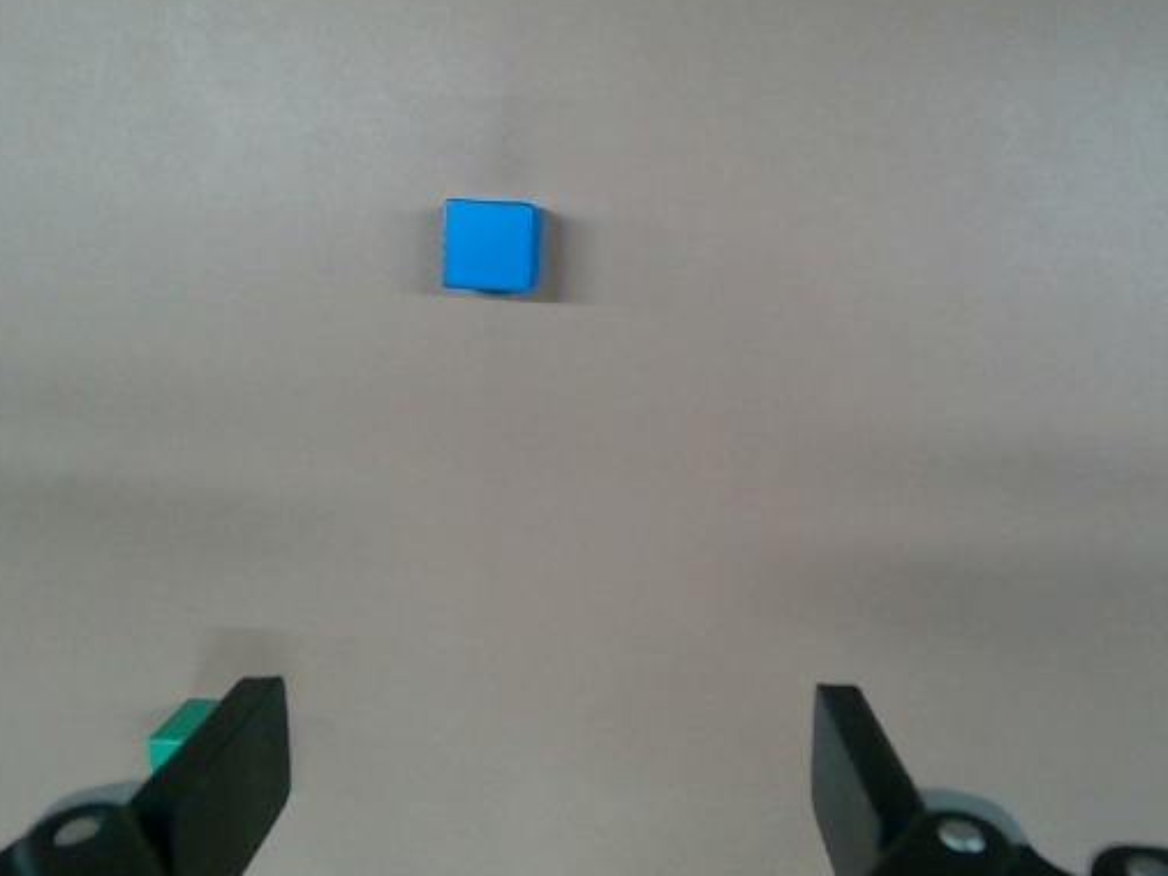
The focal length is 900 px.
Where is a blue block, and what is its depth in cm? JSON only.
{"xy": [491, 236], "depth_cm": 48.8}
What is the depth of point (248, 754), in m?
0.135
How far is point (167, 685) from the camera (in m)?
0.598
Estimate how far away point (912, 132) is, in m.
0.519
